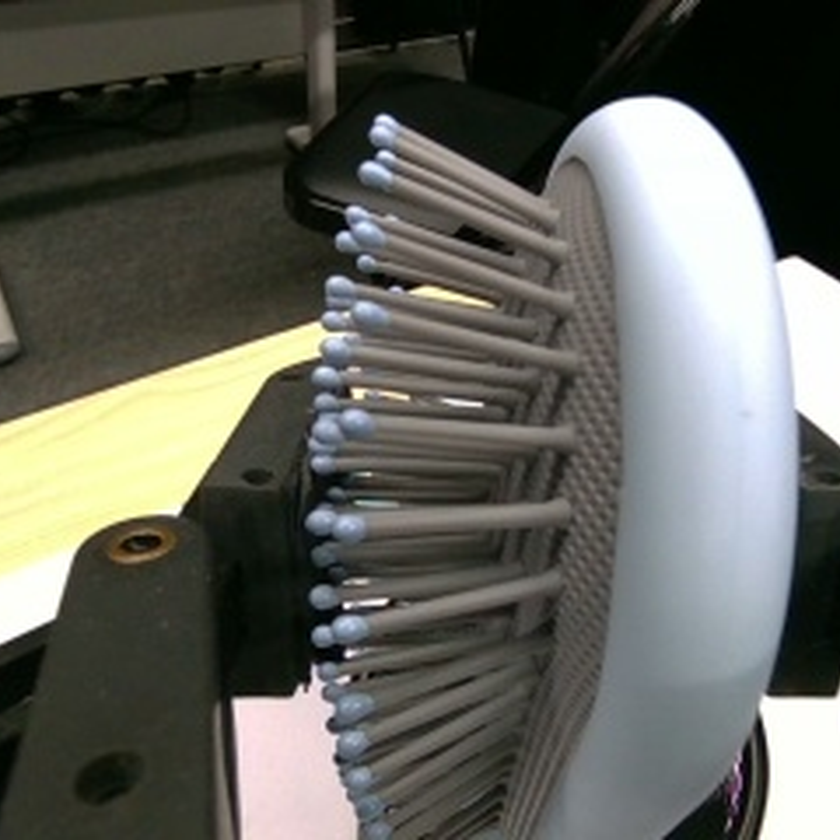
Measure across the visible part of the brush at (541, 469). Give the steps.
Real span ~ 5.0 cm
Opposite edges: (313, 469), (796, 469)
Span in pixels = 796 - 313 = 483 px
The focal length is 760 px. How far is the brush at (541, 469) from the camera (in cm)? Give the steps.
Distance = focal length * real span / span in pixels = 760 * 5.0 / 483 = 7.9 cm
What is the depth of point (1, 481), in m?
0.327
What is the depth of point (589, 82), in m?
0.699
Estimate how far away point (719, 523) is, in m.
0.064
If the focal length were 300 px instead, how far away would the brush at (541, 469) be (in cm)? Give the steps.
Distance = focal length * real span / span in pixels = 300 * 5.0 / 483 = 3.1 cm
